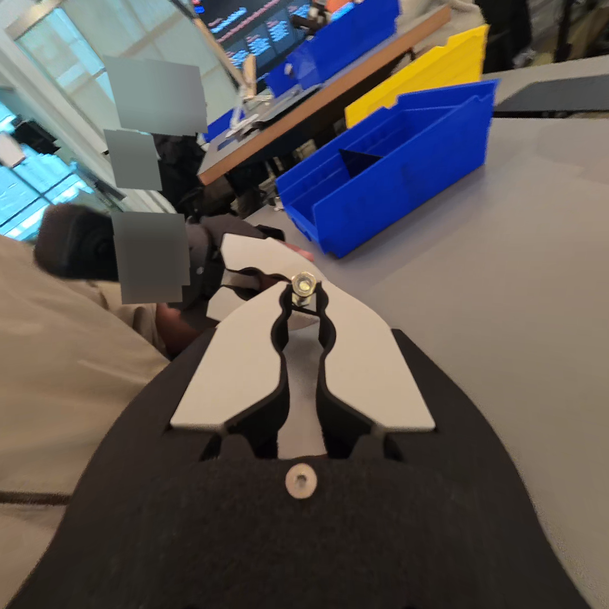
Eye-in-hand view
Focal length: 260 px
[request] From this vantage point, how far off is the nut near (304, 284)? No need to be exact.
[reply] ~14 centimetres
[request] From this vantage point, how far off is the yellow bin near (428, 72)? No need to be exact.
[reply] ~52 centimetres
[request] From this vantage point, how far off is the beige sleeve near (66, 362)? No need to be exact.
[reply] ~25 centimetres
[request] From this vantage point, how far off is the point at (76, 153)? No need to be exact.
[reply] ~363 centimetres
